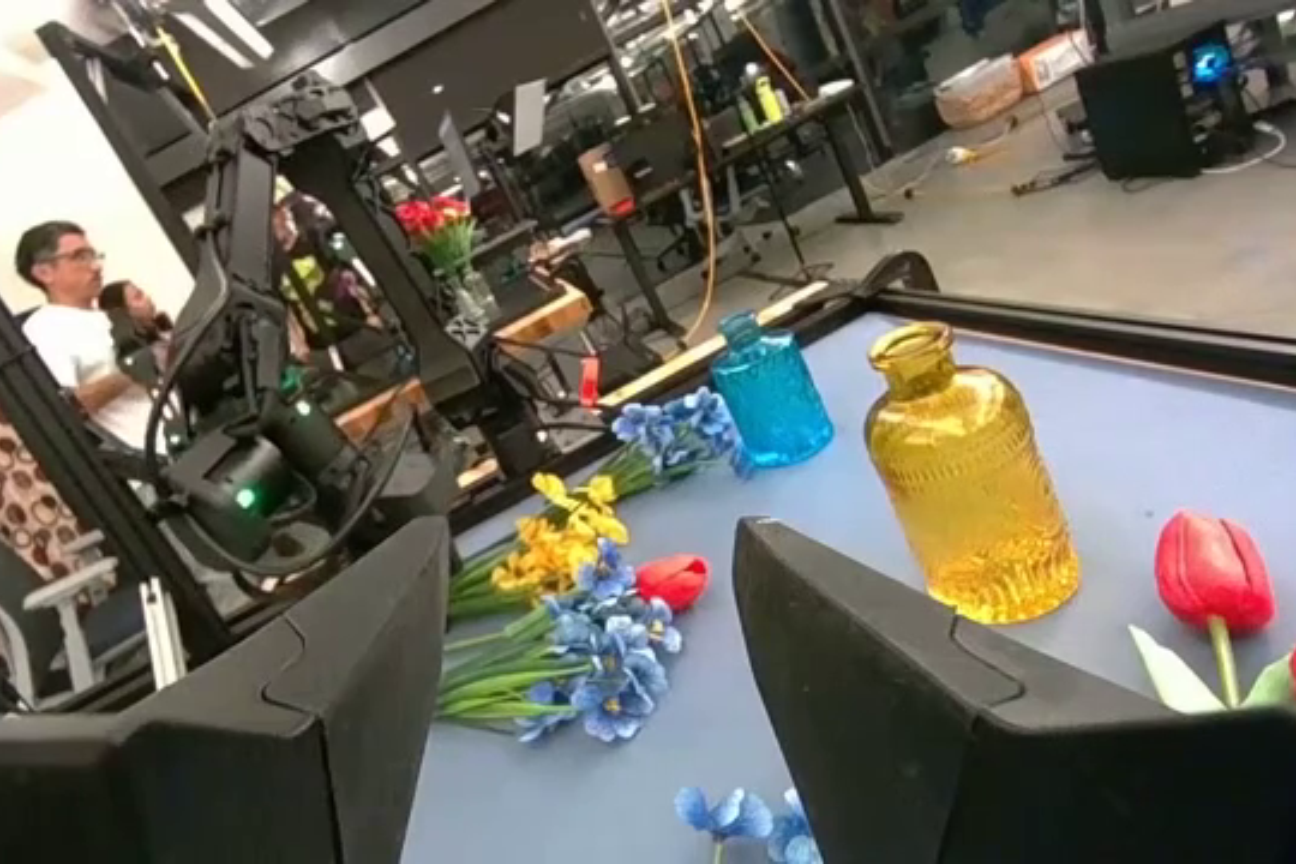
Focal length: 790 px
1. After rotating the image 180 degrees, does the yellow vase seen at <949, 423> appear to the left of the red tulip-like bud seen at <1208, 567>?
No
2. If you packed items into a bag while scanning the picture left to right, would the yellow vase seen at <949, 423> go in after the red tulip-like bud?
No
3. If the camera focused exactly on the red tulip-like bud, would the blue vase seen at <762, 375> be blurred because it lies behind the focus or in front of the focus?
Behind the focus
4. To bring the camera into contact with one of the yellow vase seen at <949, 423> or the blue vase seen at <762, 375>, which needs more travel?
The blue vase
